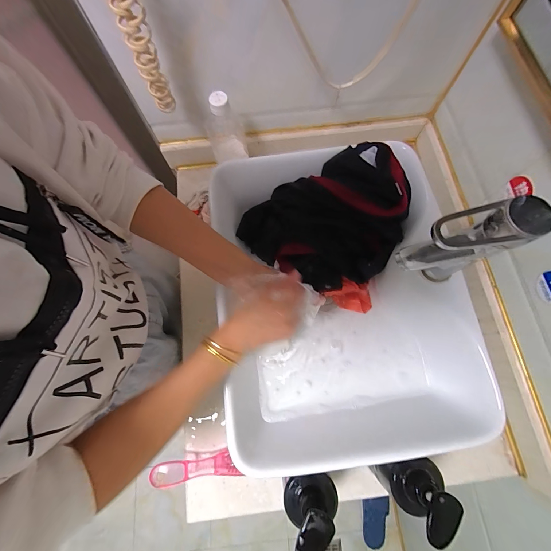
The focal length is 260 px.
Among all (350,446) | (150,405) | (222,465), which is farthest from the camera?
(222,465)

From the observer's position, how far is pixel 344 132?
1.939 feet

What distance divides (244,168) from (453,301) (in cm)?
41.3

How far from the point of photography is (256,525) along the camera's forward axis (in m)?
1.05

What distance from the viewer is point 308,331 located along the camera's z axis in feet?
1.59

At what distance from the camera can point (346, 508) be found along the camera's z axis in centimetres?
105.5

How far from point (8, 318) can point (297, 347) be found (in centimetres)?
39.1

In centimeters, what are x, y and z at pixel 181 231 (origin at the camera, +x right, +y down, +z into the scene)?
(-11.2, -5.2, 31.5)

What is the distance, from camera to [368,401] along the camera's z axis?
0.43 m

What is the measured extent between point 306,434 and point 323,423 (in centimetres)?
3.3

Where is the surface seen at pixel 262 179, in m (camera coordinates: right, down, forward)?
(-0.024, -0.178, 0.490)

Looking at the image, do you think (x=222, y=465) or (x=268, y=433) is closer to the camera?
(x=268, y=433)

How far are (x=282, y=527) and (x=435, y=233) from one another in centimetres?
129.7

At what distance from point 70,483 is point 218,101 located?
0.48m

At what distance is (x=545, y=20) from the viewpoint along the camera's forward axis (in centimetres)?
41.4

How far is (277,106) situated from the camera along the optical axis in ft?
1.69

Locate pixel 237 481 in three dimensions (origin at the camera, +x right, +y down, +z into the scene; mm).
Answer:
(-64, 348, 447)

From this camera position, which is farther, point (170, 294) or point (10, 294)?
point (170, 294)

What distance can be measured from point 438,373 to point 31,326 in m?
0.51

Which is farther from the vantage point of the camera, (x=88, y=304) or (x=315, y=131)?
(x=315, y=131)

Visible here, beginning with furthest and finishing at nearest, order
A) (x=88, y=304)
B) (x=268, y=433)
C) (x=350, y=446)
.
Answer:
(x=268, y=433) → (x=350, y=446) → (x=88, y=304)

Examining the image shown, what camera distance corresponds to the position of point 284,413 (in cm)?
42.8

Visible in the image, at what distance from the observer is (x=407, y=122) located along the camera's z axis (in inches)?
23.40
